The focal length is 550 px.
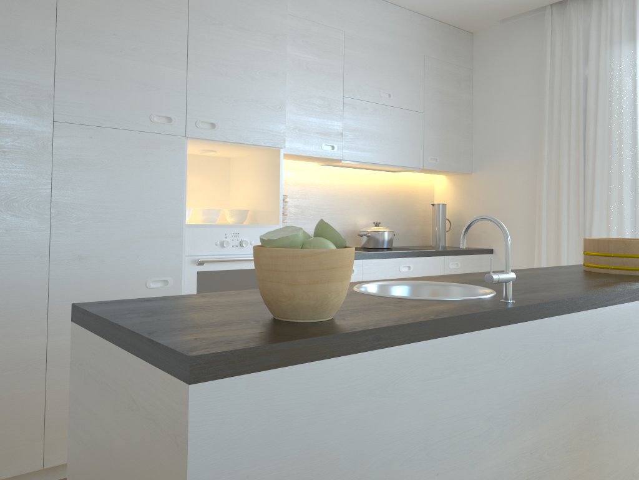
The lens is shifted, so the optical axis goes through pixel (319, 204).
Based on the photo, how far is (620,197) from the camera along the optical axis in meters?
3.50

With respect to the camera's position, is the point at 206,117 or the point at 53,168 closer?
the point at 53,168

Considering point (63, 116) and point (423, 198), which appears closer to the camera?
point (63, 116)

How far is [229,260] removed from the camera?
9.34 feet

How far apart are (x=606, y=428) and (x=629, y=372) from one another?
0.20m

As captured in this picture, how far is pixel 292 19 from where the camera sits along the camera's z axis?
3384mm

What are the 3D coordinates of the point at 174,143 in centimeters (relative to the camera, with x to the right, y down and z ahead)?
(-70, -30, 268)

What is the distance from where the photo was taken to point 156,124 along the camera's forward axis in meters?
2.62

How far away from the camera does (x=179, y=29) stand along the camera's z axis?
2.70 metres

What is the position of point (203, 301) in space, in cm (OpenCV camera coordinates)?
(-27, 23, 130)

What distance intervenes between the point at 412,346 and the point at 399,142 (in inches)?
118

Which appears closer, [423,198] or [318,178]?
[318,178]

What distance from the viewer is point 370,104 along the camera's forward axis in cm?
379

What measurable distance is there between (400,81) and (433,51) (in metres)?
0.47

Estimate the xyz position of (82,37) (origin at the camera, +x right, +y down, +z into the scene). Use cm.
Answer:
(-104, -73, 242)

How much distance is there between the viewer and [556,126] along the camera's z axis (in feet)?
12.8

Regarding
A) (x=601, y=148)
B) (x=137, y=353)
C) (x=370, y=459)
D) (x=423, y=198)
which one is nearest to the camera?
(x=137, y=353)

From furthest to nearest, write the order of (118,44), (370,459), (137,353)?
1. (118,44)
2. (370,459)
3. (137,353)

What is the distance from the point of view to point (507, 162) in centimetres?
425

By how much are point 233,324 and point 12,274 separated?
1.62 m

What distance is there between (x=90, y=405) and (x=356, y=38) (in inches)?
122

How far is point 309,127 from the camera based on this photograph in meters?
3.45

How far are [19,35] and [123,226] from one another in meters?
0.89
